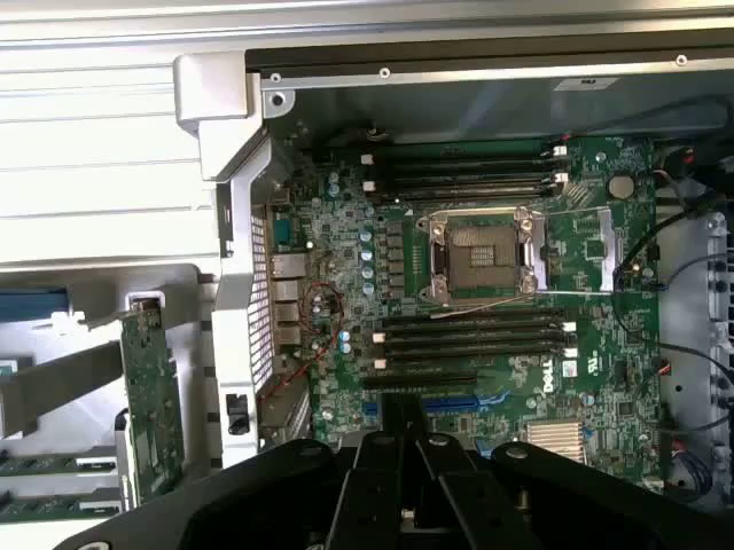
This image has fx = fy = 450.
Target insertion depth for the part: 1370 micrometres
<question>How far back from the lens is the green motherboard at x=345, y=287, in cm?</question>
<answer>36.1</answer>
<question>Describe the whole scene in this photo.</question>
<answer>An open computer case is seen from above, with a green circuit board full of slots and an open socket inside it. To the left are a ribbed pale surface and a grey tray holding some loose green circuit boards. A black gripper reaches in from the bottom edge.</answer>
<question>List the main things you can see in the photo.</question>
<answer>Computer case, motherboard, CPU socket, memory slots, cables, loose circuit boards, grey tray, black gripper</answer>
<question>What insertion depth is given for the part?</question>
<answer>1370 micrometres</answer>
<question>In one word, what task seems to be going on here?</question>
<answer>Assembly</answer>
